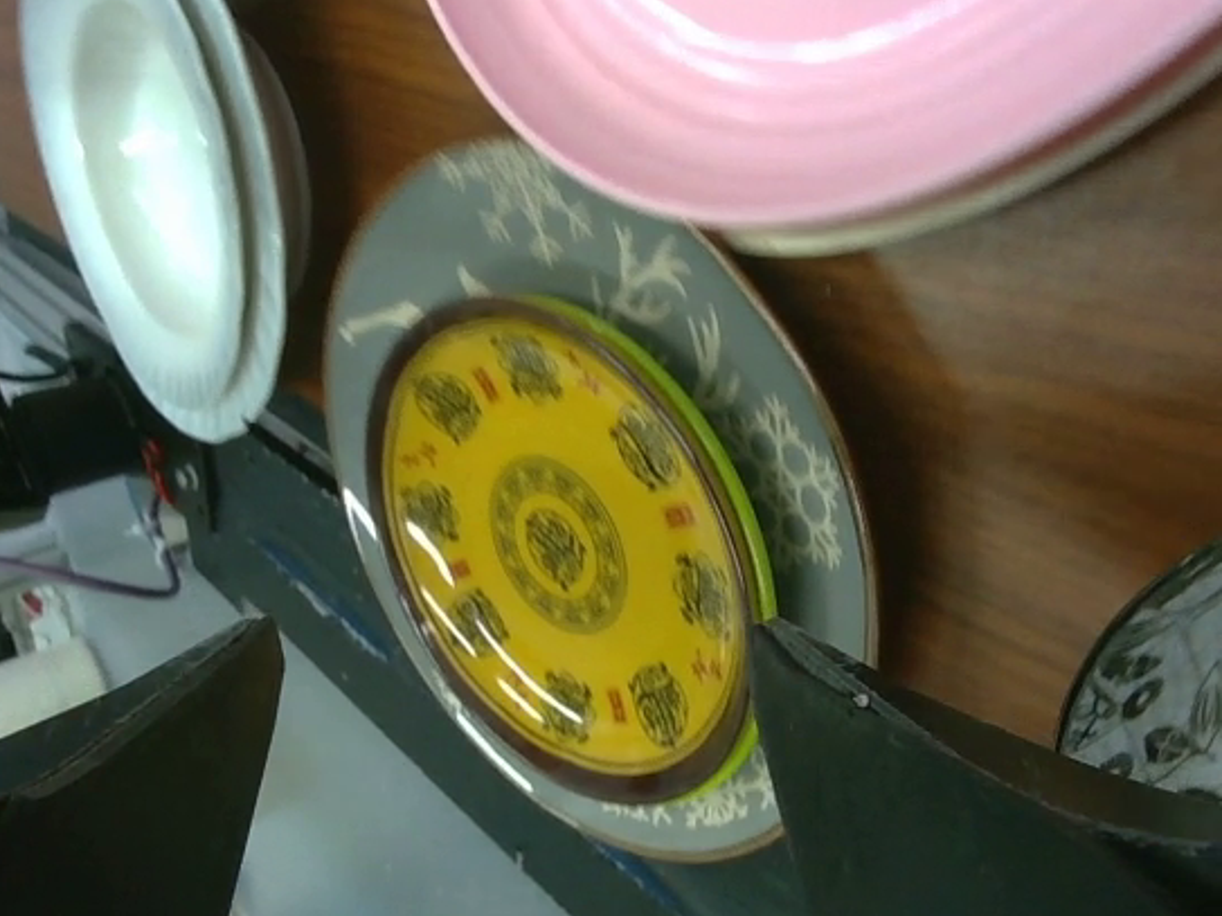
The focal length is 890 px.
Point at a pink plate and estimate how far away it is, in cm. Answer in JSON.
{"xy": [714, 93], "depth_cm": 17.3}
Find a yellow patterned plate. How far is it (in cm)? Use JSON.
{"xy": [570, 525], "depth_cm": 25.1}
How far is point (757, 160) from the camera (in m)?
0.164
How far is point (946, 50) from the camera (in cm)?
14.1
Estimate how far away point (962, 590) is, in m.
0.190
